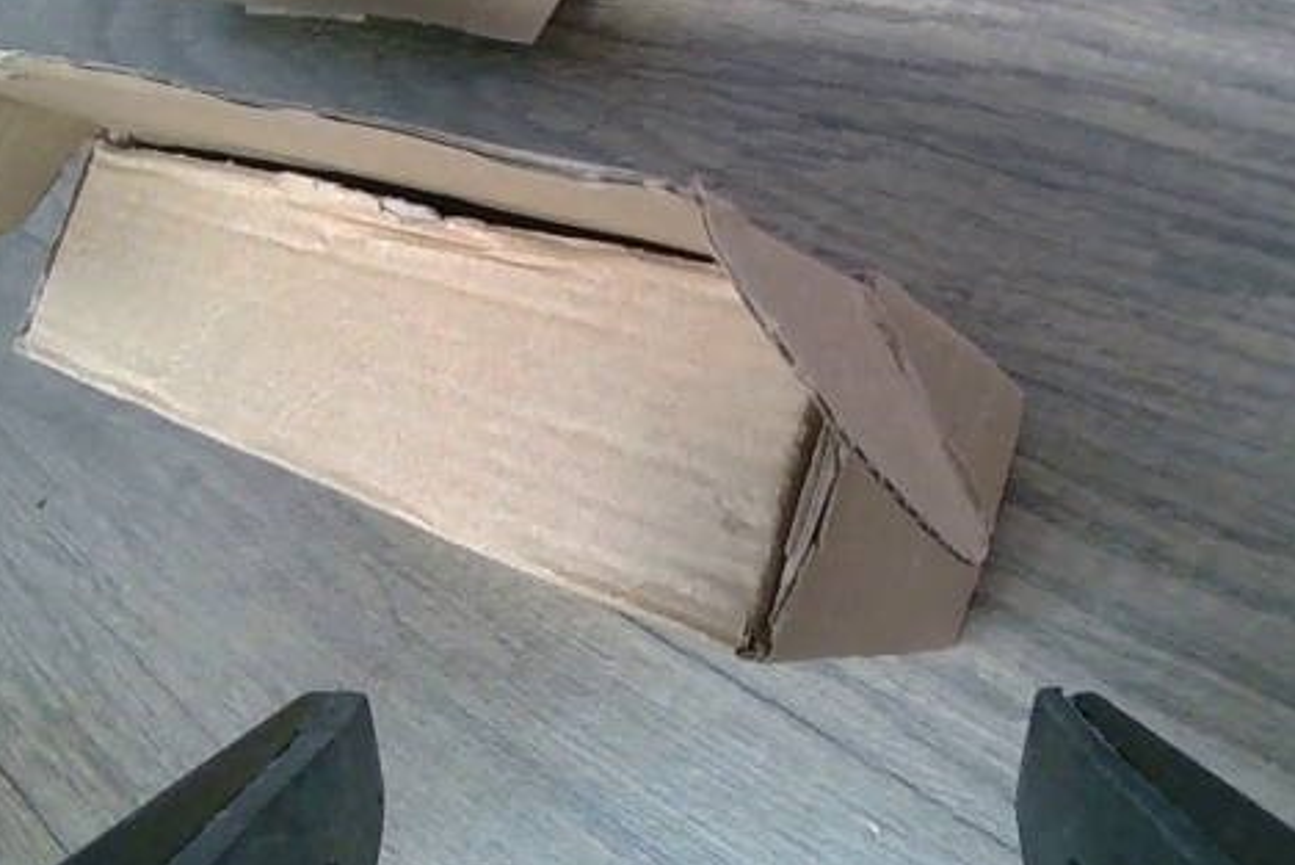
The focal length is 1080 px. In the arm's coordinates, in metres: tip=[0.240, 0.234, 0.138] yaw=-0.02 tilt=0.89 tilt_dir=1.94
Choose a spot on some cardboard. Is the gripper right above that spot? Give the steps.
Cardboard: pixel (561, 366)
Where the gripper would land: (987, 770)
Gap right in the picture ≈ -0.036 m
Gap up in the picture ≈ 0.053 m
Picture right, in the arm's axes = (cos(yaw), sin(yaw)) = (cos(-0.02), sin(-0.02)) = (1.000, -0.020)
Picture up, in the arm's axes = (-sin(yaw), cos(yaw)) = (0.020, 1.000)
Move = gap right * picture right + gap up * picture up = -0.036 * (1.000, -0.020) + 0.053 * (0.020, 1.000) = (-0.035, 0.054) m
Goal = tip + move = (0.240, 0.234) + (-0.035, 0.054) = (0.205, 0.288) m
Distance to move = sqrt((-0.035)^2 + 0.054^2) = 0.064 m
Lined up (within 0.02 m)? 0.064 >= 0.02, so no
